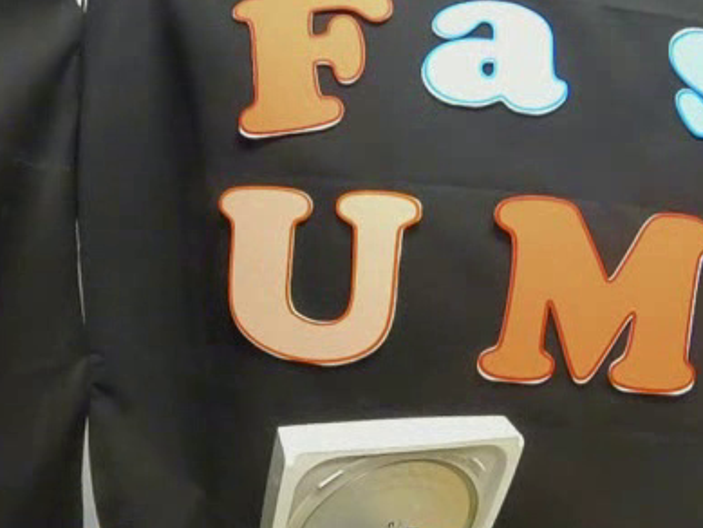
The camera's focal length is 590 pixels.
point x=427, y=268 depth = 0.815 m
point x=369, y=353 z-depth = 0.827 m
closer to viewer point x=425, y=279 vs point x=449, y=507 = point x=449, y=507
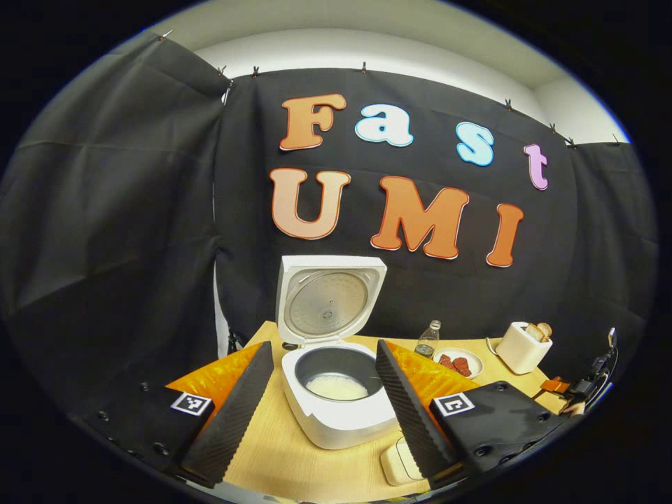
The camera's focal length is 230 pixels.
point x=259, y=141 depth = 0.760 m
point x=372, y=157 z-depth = 0.727 m
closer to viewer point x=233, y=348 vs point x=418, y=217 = point x=418, y=217
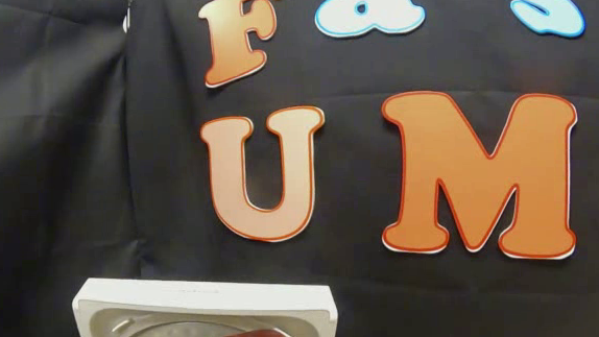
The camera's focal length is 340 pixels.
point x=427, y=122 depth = 0.519 m
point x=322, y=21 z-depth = 0.601 m
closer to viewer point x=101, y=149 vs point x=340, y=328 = point x=340, y=328
